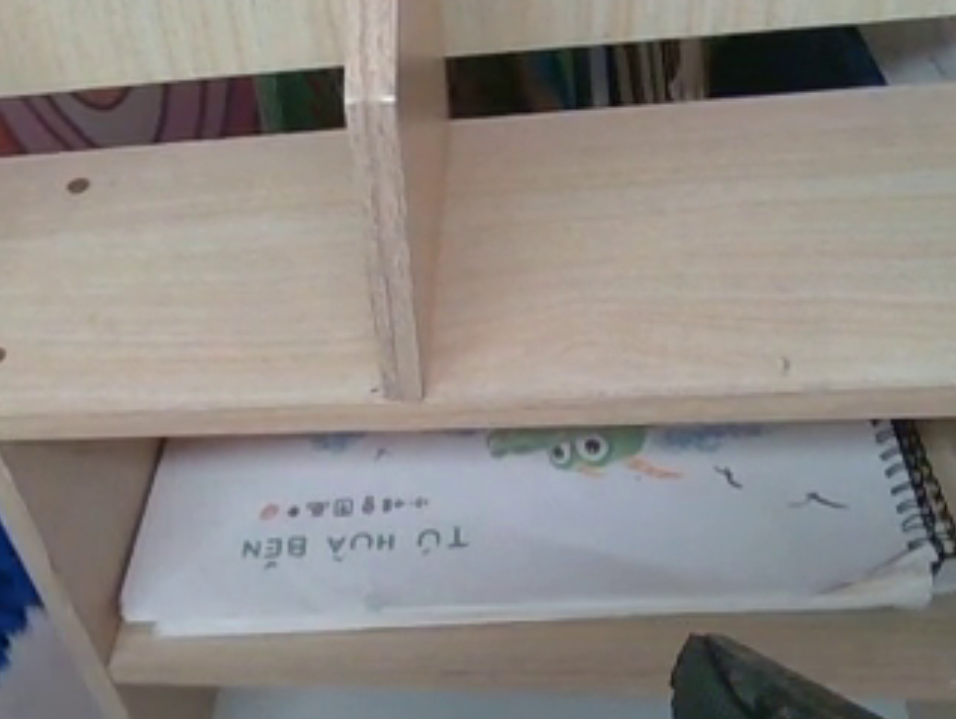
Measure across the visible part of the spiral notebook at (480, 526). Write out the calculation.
Real size ≈ 29.0 cm
Opposite edges: (138, 540), (945, 509)
Size in pixels = √((945 − 138)² + (540 − 509)²) = 808 px
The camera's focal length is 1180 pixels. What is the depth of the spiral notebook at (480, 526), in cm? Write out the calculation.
Distance from the camera = focal length × real size / size in pixels = 1180 × 29.0 / 808 = 42.4 cm
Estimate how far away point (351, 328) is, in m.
0.34
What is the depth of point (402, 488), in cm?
44.7
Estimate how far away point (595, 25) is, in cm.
37.1
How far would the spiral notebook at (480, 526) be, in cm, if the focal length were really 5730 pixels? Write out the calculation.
Distance from the camera = focal length × real size / size in pixels = 5730 × 29.0 / 808 = 205.7 cm
